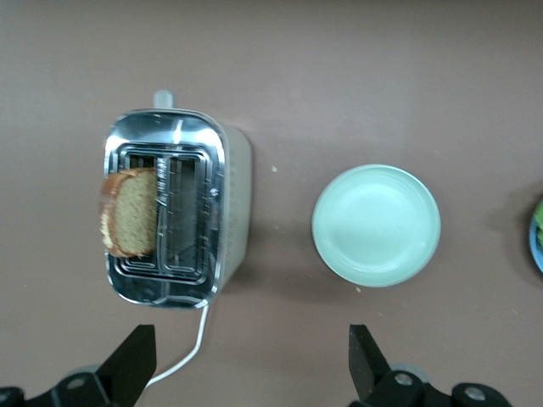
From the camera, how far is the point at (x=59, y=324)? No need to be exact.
Somewhere near 65 cm.
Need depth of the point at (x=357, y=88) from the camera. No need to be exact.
I'd estimate 53 cm.
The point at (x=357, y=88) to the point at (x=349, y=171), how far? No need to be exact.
Somewhere around 14 cm.
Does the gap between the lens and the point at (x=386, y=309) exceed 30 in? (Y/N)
N
